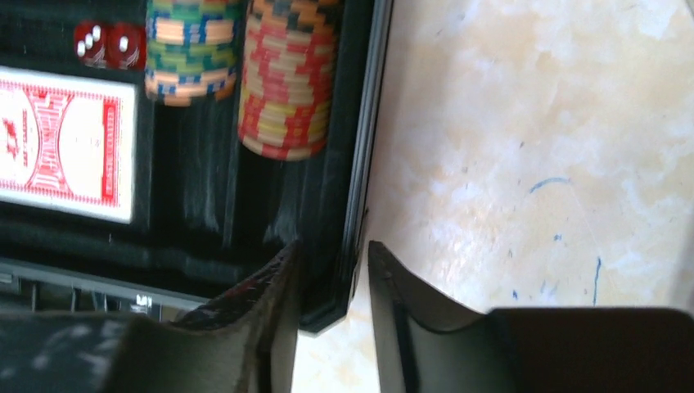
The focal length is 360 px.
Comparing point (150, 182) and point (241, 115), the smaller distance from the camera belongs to point (241, 115).
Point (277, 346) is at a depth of 8.8 centimetres.
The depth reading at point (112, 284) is 15.2 centimetres.
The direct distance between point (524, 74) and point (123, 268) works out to 20.5 centimetres.
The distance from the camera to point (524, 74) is 16.4 centimetres.
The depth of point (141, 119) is 16.6 centimetres.
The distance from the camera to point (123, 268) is 15.9 centimetres.
